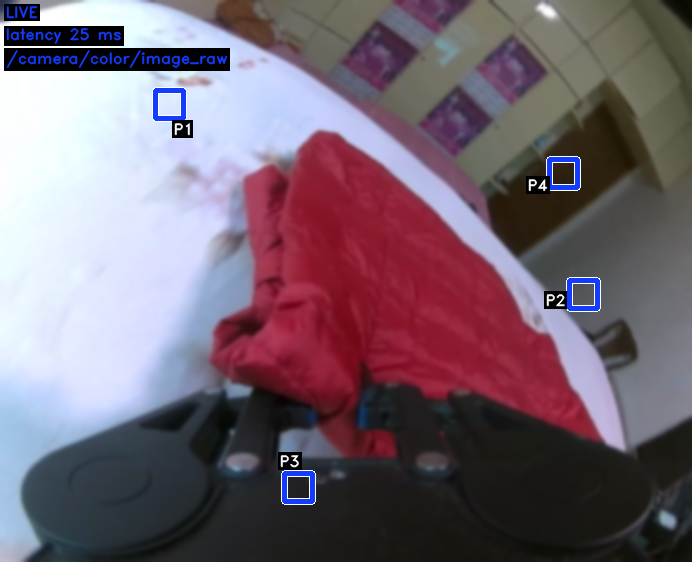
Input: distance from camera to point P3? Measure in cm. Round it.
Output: 5
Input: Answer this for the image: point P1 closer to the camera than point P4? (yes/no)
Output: yes
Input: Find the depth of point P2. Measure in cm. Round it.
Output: 233
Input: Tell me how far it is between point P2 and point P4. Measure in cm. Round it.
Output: 120
